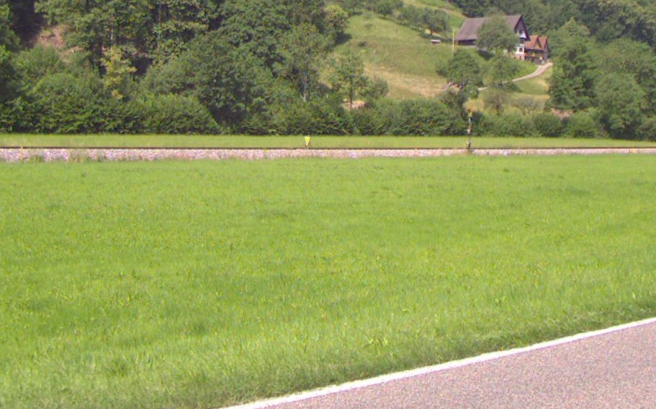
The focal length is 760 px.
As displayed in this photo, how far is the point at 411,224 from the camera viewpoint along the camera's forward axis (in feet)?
83.2

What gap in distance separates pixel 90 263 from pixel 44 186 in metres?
14.7

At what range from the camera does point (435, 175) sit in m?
41.4

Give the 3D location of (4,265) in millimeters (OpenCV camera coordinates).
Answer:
(-6947, 1296, 15640)

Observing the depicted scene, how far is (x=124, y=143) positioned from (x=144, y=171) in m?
22.7

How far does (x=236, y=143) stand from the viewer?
212 ft

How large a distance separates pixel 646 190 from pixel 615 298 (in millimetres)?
31435

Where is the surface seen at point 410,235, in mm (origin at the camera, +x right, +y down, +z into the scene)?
(2371, 861, 22951)

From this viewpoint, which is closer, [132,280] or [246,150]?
[132,280]

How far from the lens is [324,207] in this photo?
28.0 metres

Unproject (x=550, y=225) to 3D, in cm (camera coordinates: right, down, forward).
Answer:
(710, 61, 2589)

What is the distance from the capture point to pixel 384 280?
15138mm

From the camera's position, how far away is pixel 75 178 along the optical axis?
32.8 m

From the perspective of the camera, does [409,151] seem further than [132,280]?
Yes

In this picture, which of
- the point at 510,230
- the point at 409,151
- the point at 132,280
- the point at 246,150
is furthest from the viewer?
the point at 409,151

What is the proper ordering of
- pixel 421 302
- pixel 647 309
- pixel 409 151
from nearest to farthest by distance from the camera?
pixel 647 309 < pixel 421 302 < pixel 409 151

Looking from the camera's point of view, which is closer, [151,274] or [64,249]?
[151,274]

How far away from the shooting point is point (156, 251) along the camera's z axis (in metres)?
18.4

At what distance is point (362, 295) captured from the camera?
44.9 ft

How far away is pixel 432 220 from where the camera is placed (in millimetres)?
26436

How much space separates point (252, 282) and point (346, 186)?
20.4 m

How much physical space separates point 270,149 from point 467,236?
141 ft

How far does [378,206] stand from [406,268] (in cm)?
1184
